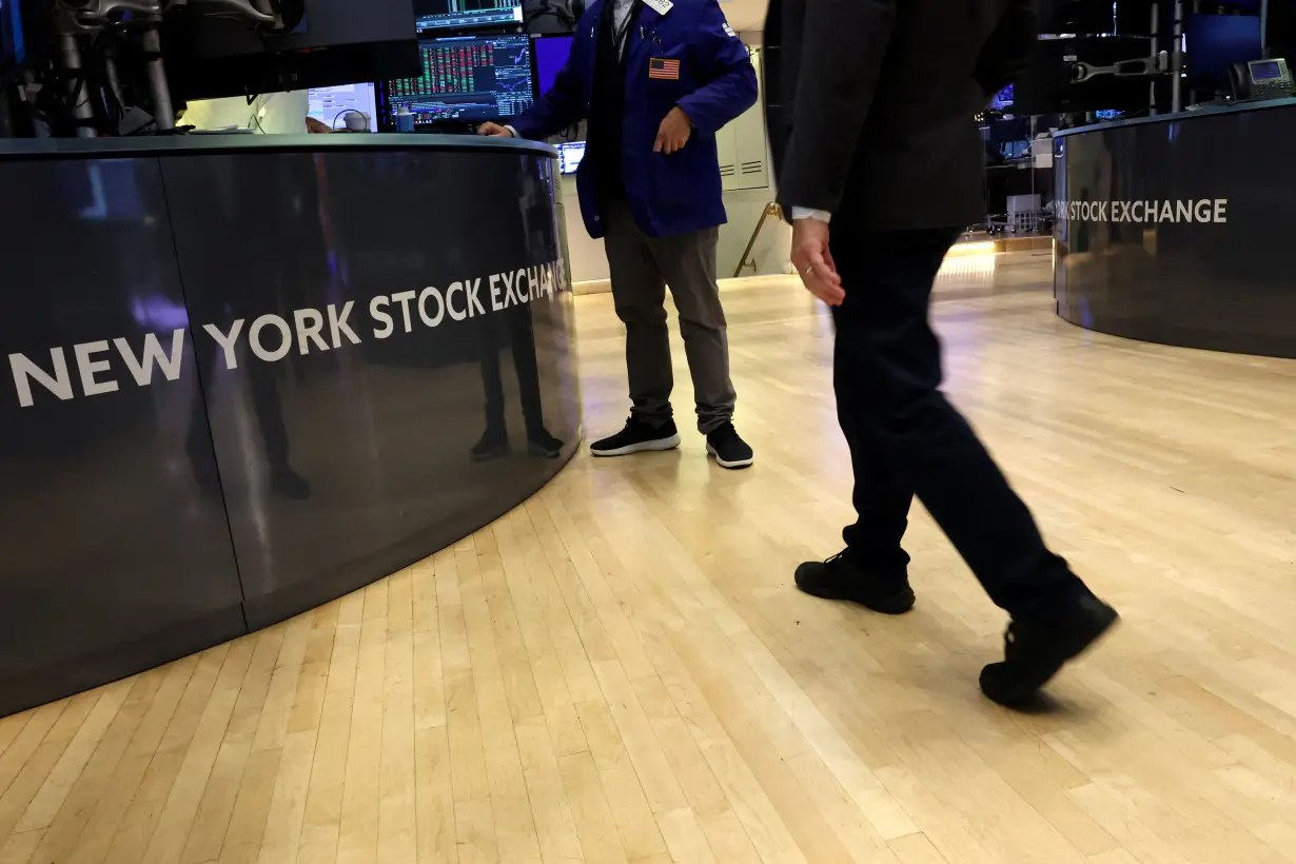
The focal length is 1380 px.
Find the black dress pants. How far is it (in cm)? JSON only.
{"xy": [922, 432], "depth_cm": 284.1}
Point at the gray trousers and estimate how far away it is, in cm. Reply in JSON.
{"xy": [648, 317], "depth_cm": 458.1}
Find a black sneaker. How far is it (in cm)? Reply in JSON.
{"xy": [1043, 650], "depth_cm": 283.1}
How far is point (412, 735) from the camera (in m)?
2.980
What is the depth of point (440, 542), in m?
3.887
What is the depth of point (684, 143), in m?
4.206
